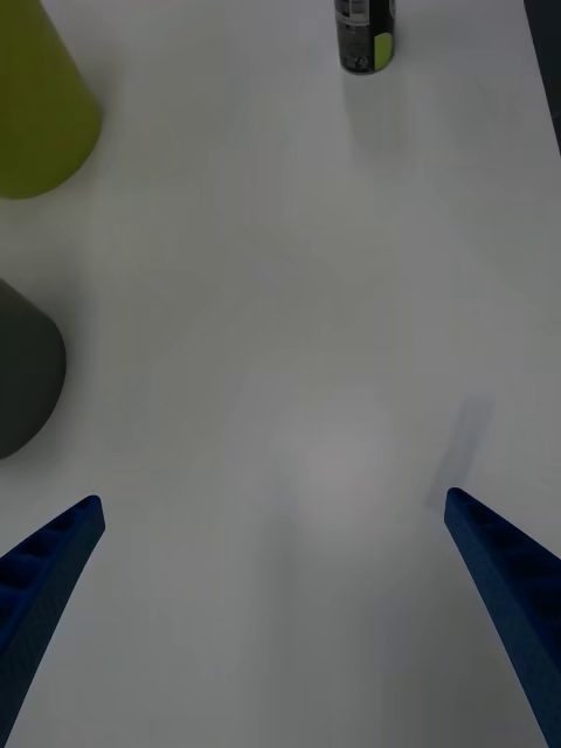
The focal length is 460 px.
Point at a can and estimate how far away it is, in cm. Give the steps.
Position in the image: (366, 33)
Endpoints: (337, 37), (393, 37)
Size in the image = 393 − 337 = 56 px
Physical size ≈ 5.2 cm
Distance from the camera = focal length × physical size ÷ size in the image = 460 × 5.2 ÷ 56 = 42.7 cm
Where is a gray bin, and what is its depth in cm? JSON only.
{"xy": [26, 368], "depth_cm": 35.9}
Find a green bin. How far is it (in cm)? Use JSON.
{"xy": [35, 105], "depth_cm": 41.6}
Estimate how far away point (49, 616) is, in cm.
11.8
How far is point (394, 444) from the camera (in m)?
0.335
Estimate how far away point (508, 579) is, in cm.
11.0
